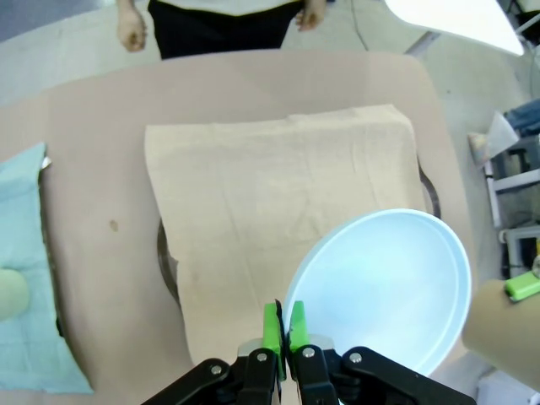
Prompt: How far back from the lens is the point at (148, 278)? Tell me briefly.
Response: Around 373 millimeters.

Prompt: Determine whether the point at (283, 232) or the point at (490, 229) is closer to the camera. Answer in a sentence.
Response: I'd say the point at (283, 232).

Prompt: depth check: the point at (448, 108) vs the point at (163, 358), which is farther
Answer in a sentence.
Response: It's the point at (448, 108).

Prompt: what's the real distance the point at (163, 358) to the point at (343, 321)
Tell me briefly.
Response: Roughly 312 millimeters.

Prompt: What's the depth of the point at (65, 131) in this frame? Answer in a sentence.
Response: The depth is 354 millimeters.

